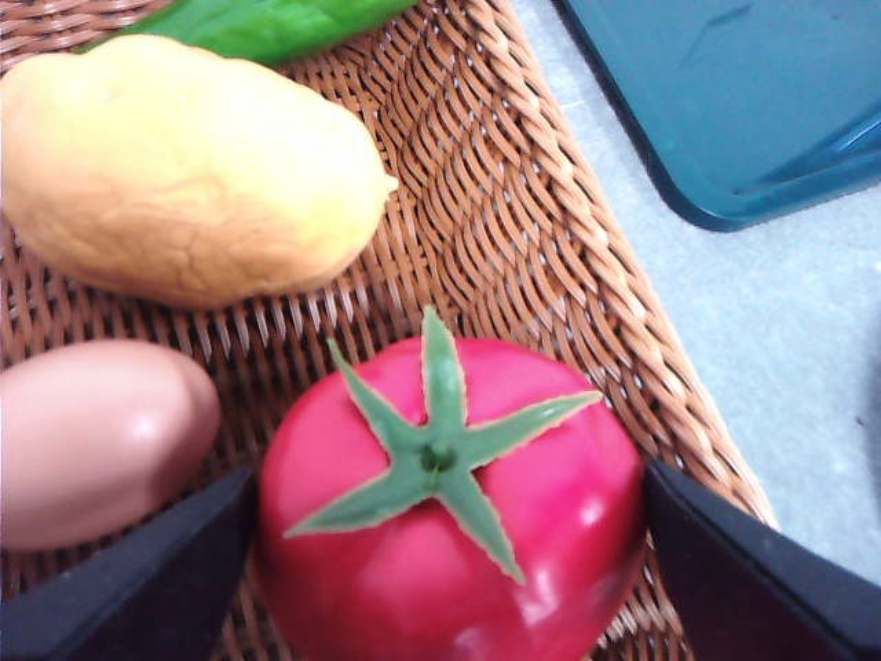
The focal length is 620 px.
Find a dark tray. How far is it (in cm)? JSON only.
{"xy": [742, 97], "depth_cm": 26.5}
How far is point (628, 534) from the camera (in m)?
0.110
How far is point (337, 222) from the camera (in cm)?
15.8
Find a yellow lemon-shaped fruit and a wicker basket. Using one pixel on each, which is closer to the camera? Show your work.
Yellow lemon-shaped fruit: at (187, 164), depth ≈ 14.0 cm
Wicker basket: at (580, 289), depth ≈ 16.0 cm
Compare the depths: 14.0 < 16.0
Closer: yellow lemon-shaped fruit
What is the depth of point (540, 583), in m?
0.100
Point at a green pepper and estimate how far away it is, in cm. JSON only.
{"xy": [263, 21], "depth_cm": 17.7}
